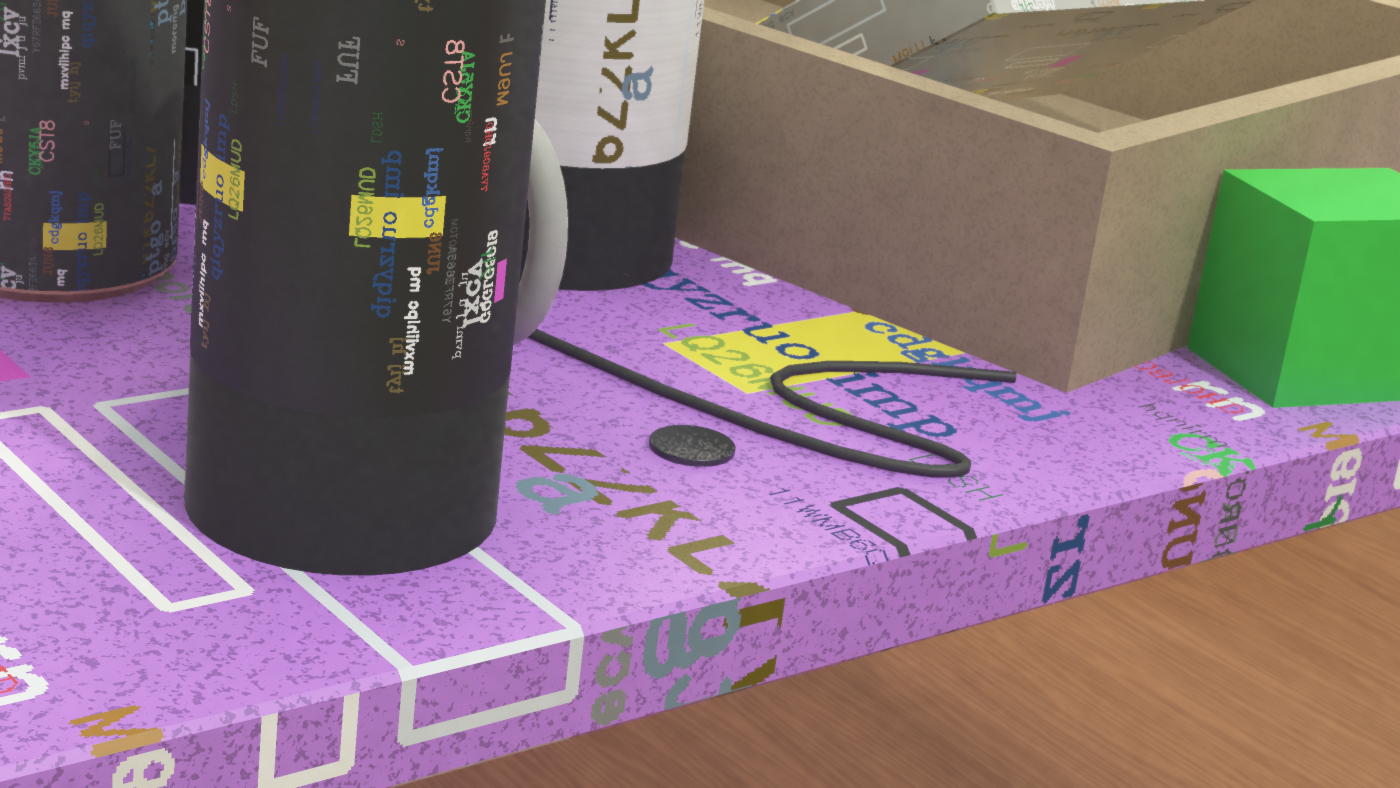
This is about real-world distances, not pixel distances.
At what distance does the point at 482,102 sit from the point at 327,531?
0.11 meters

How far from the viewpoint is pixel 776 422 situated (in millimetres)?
684

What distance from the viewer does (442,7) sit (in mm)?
522

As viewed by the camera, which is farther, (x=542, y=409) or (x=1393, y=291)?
(x=1393, y=291)

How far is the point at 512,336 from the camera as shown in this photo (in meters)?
0.58

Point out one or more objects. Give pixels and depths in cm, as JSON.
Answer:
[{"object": "coin", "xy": [692, 445], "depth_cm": 65.7}]

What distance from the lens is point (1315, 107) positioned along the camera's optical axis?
2.607 feet

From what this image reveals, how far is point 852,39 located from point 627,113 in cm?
10.6

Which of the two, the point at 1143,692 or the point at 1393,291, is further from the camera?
the point at 1143,692

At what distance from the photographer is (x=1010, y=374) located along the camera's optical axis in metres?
0.73

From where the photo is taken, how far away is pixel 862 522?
0.63 metres

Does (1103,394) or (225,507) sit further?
(1103,394)

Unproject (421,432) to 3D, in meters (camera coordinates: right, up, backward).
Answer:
(-0.064, -0.009, -0.561)

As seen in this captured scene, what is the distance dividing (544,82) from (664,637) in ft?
0.73

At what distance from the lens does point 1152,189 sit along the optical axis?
2.391ft

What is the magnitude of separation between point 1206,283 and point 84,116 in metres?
0.34

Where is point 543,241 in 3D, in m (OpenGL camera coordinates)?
(-0.040, 0.039, -0.629)

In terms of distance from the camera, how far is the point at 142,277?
28.08 inches
